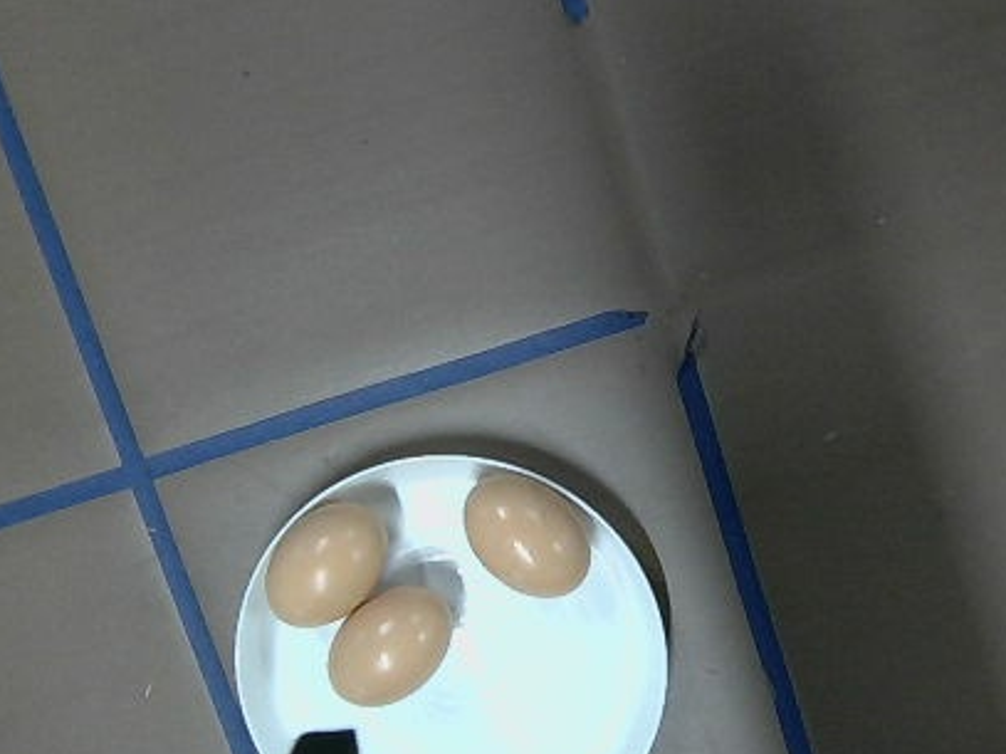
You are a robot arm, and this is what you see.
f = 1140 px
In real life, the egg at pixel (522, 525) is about 5.7 cm long.
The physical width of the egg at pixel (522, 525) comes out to 4.1 cm.
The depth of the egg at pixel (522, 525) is 45.4 cm.
